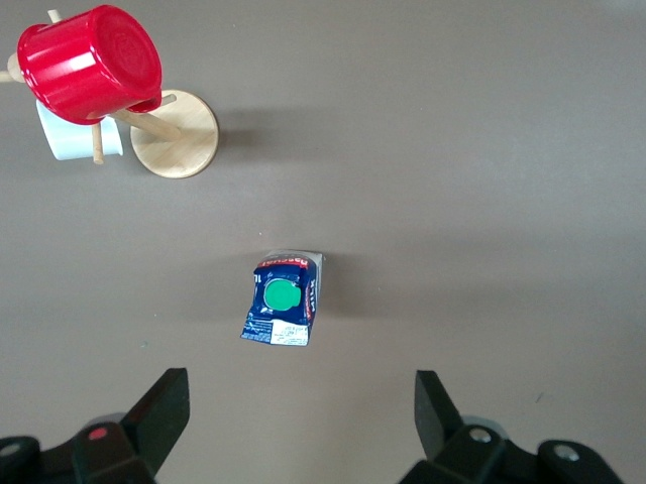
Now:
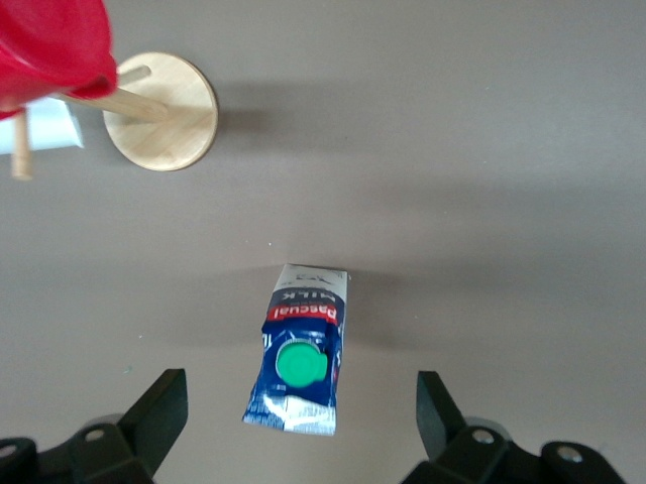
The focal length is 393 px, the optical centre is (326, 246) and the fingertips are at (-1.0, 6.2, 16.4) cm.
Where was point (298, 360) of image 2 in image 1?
[280, 291]
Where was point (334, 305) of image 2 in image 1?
[307, 260]
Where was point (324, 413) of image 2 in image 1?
[299, 331]
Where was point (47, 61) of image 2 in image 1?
[130, 84]
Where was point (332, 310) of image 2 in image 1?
[304, 260]
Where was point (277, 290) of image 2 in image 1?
[265, 257]
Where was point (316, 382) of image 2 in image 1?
[293, 307]
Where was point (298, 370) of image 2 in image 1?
[279, 298]
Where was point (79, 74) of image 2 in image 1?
[145, 93]
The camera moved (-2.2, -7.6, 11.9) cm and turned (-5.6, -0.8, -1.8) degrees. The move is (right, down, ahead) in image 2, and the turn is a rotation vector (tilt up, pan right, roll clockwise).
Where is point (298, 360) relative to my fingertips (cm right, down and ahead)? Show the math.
Match in image 1: (280, 291)
Lens distortion: small
Without the rotation = (280, 291) rotated by (5.6, 0.8, 1.8) degrees = (285, 251)
Shift in y = 251 - 360 = -109 px
Pixels from centre = 251 - 246 = 5 px
Depth = (focal length · move down - pixels from centre · move ahead) / shift = (393 · (-7.6) - 5 · 11.9) / (-109) = (-2986.8 - 59.5) / (-109) = -3046.3 / (-109) = 27.9 cm
Right of the camera = (x - centre x) · depth / focal length = (298 - 326) · 27.9 / 393 = -2.0 cm
Down from the camera = (y - centre y) · depth / focal length = (360 - 246) · 27.9 / 393 = 8.1 cm
From the fingertips = (right, down, depth) - fingertips = (-2.0, 8.1, 27.9) - (-1.0, 6.2, 16.4) = (-1.0, 1.9, 11.5) cm
Between the fingers? no
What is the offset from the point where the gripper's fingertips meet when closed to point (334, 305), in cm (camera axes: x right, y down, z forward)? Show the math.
Match in image 1: (307, 260)
Lens distortion: small
Without the rotation = (307, 260) rotated by (5.6, 0.8, 1.8) degrees = (313, 221)
Shift in y = 221 - 305 = -84 px
Pixels from centre = 221 - 246 = -25 px
Depth = (focal length · move down - pixels from centre · move ahead) / shift = (393 · (-7.6) - (-25) · 11.9) / (-84) = (-2986.8 - (-297.5)) / (-84) = -2689.3 / (-84) = 32.0 cm
Right of the camera = (x - centre x) · depth / focal length = (334 - 326) · 32.0 / 393 = 0.7 cm
Down from the camera = (y - centre y) · depth / focal length = (305 - 246) · 32.0 / 393 = 4.8 cm
From the fingertips = (right, down, depth) - fingertips = (0.7, 4.8, 32.0) - (-1.0, 6.2, 16.4) = (1.7, -1.4, 15.6) cm
Between the fingers? no
